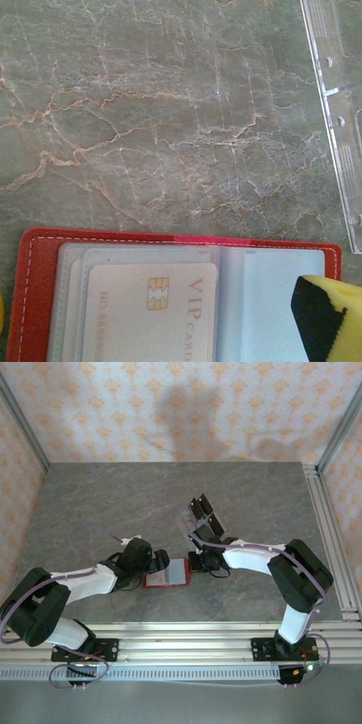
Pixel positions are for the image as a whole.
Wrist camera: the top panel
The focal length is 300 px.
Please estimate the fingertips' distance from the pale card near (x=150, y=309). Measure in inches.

0.7

